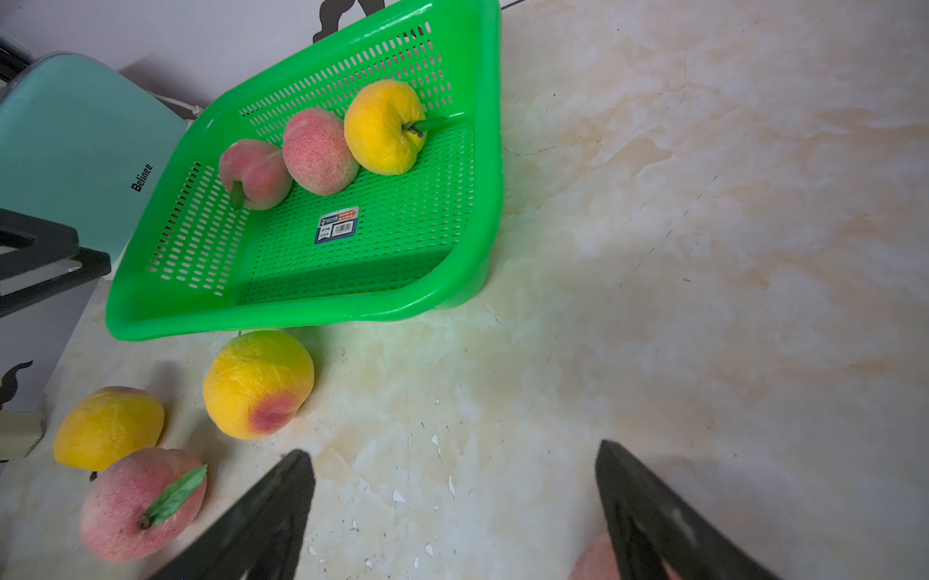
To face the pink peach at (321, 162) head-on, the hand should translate 13.5cm to the left and 4.3cm up.
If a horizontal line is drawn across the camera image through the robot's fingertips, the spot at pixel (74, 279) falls above it.
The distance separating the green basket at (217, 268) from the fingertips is 38.0cm.
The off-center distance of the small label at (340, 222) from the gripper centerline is 12.6cm to the left.
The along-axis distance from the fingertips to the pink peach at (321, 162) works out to 27.3cm.
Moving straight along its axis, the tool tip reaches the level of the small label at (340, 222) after 27.8cm.
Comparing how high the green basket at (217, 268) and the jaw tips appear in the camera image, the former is higher.
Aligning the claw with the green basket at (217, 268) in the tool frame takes 26.6cm to the left and 6.2cm down.
